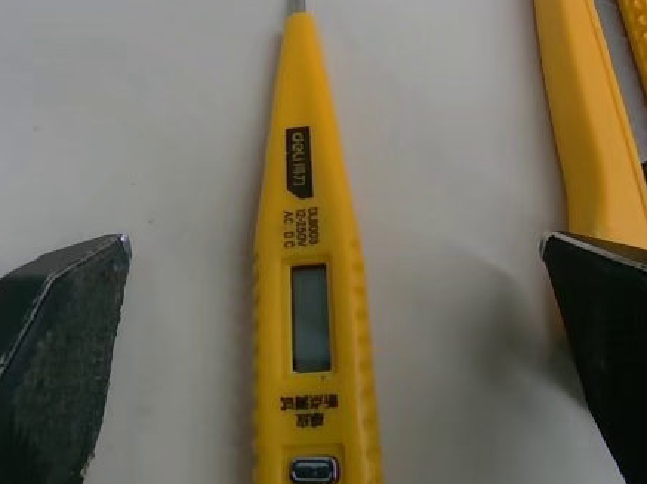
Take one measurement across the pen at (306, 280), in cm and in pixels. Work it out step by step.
Actual span ~ 1.8 cm
Endpoints: (256, 281), (365, 280)
Apparent span = sqrt((365 - 256)**2 + (281 - 280)**2) = 109 px
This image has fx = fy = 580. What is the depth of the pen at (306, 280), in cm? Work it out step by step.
Distance from the camera = focal length * actual span / apparent span = 580 * 1.8 / 109 = 9.6 cm
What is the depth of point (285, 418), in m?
0.087
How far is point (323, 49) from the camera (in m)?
0.122
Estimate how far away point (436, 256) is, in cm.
10.5
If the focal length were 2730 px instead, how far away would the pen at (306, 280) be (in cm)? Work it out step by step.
Distance from the camera = focal length * actual span / apparent span = 2730 * 1.8 / 109 = 45.1 cm
